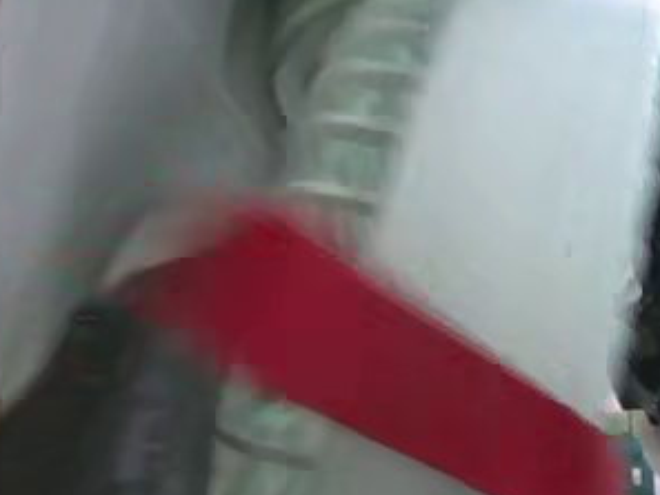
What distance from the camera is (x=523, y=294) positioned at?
90mm

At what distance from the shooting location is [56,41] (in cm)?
13.9

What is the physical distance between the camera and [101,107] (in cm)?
15.0

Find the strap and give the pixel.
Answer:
(387, 380)

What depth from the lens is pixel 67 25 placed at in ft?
0.47

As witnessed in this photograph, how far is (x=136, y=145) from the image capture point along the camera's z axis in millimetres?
159

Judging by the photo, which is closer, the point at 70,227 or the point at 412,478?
the point at 412,478

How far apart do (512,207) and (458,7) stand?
0.03 m

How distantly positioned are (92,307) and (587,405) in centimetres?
5.1

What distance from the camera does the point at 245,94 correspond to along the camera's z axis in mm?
194

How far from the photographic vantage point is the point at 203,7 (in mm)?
179

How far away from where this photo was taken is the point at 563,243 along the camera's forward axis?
92mm

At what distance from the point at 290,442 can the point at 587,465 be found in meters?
0.03

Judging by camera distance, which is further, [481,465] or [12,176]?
[12,176]

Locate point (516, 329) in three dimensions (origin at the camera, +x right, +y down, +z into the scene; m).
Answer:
(0.019, 0.008, 0.088)

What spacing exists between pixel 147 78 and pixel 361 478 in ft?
0.33

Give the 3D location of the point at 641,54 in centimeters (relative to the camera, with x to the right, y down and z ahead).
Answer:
(3.8, -2.4, 10.2)

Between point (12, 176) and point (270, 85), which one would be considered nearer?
point (12, 176)
